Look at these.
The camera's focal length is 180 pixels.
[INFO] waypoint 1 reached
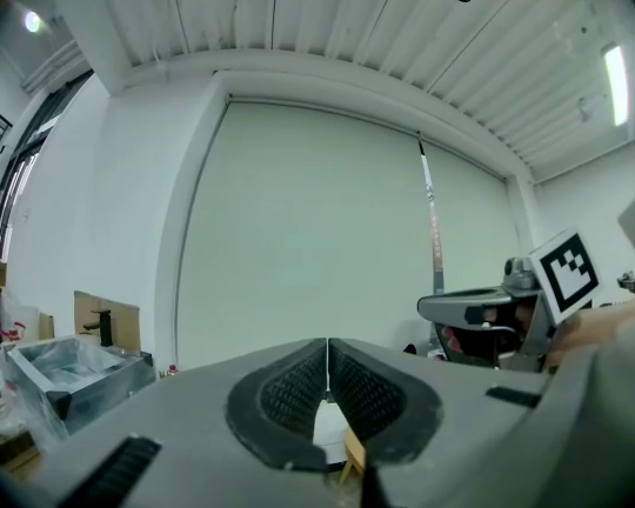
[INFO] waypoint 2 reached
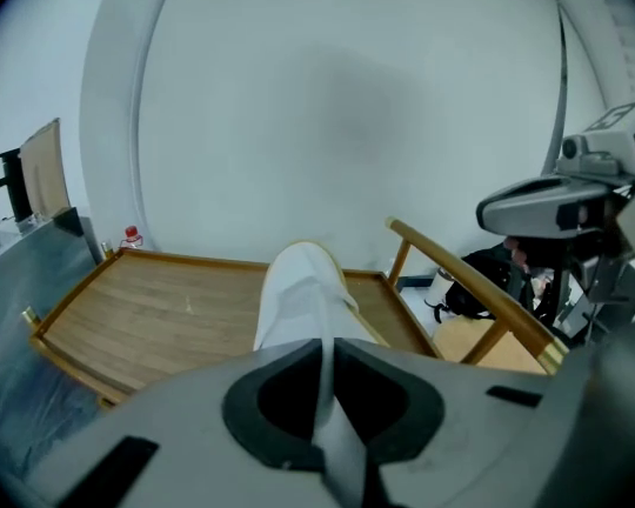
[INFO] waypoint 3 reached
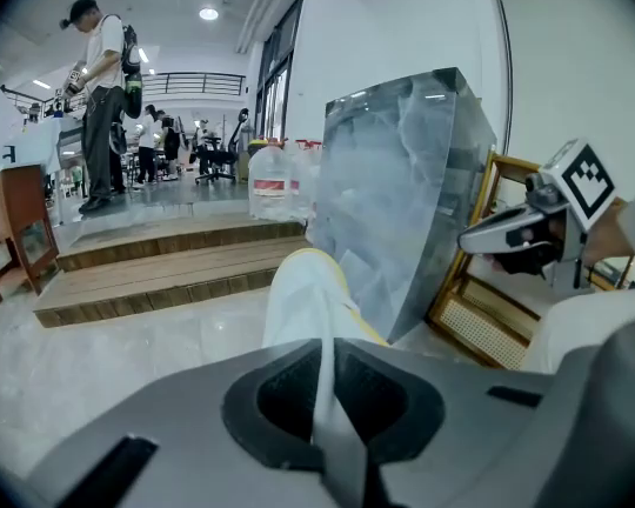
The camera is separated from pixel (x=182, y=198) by one thousand two hundred nine millimetres.
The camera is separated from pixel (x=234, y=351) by five hundred ten millimetres.
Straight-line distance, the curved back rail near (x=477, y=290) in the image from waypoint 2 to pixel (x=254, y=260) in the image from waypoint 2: five hundred forty millimetres.
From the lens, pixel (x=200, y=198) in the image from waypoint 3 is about one thousand two hundred sixty-one millimetres away.
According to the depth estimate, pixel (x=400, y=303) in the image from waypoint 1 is one thousand one hundred sixteen millimetres from the camera.
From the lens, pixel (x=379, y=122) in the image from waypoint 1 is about one thousand three hundred forty-four millimetres away.
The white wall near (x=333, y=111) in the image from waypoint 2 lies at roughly three hundred fifty millimetres from the camera.
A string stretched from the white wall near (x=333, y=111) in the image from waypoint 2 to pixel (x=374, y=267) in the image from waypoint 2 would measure five hundred ten millimetres.
